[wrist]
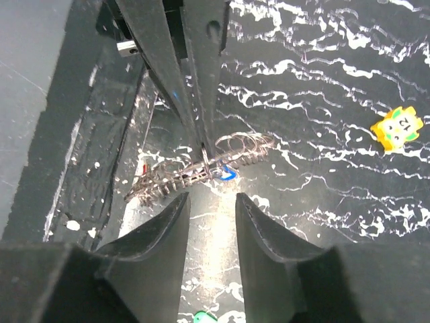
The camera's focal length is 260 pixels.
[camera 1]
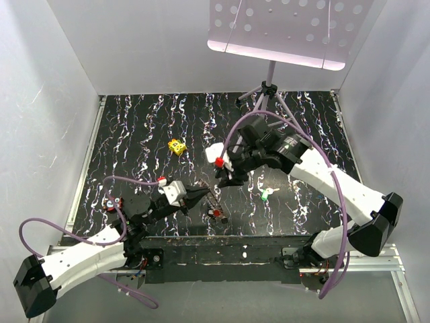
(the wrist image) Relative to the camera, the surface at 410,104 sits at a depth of 17.1 in.
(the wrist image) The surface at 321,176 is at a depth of 16.1 in.
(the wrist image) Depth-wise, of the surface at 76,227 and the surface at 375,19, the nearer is the surface at 76,227.
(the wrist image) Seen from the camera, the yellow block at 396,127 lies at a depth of 16.0 in.
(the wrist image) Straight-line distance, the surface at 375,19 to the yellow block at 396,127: 7.5 in.
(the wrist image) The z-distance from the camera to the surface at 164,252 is 3.2 in.
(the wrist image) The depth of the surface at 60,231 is 14.4 in.
